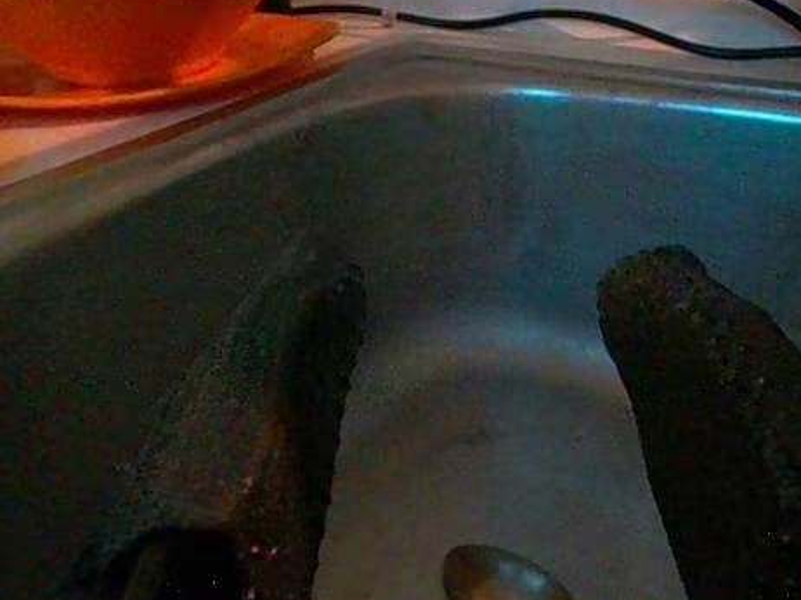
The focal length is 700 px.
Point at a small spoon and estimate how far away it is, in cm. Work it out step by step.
Location: (510, 593)
Opposite edges: (444, 593), (569, 593)
Span in pixels = 569 - 444 = 125 px
Real span: about 5.3 cm
Depth = focal length * real span / span in pixels = 700 * 5.3 / 125 = 29.7 cm
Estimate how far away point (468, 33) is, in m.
0.455
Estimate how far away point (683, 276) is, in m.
0.088
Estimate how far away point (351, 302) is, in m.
0.097
